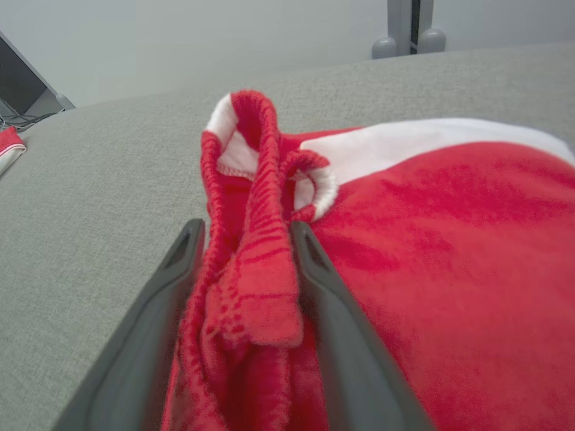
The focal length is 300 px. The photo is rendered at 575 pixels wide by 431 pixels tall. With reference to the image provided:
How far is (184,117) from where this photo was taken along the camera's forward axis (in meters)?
0.277

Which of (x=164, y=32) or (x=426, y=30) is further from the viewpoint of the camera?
(x=164, y=32)

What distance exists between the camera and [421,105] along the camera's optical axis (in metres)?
0.197

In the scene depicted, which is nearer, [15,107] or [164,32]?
[164,32]

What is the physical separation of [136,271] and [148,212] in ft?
0.154

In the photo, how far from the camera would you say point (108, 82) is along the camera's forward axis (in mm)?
727

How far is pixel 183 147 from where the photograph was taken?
9.34 inches

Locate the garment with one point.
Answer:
(467, 252)

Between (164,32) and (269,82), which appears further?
(164,32)

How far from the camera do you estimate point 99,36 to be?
0.610 meters

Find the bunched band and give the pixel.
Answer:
(251, 270)

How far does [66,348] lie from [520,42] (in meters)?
0.635

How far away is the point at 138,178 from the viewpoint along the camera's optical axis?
0.743ft

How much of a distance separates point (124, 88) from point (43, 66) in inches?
11.02

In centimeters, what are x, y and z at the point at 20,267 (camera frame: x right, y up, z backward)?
(-21.2, -4.2, -20.2)

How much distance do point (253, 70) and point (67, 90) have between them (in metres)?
0.647

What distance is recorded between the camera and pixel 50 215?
0.232 m

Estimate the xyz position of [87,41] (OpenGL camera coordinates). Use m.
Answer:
(-0.479, 0.422, -0.627)

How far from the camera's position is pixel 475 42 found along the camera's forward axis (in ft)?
1.510
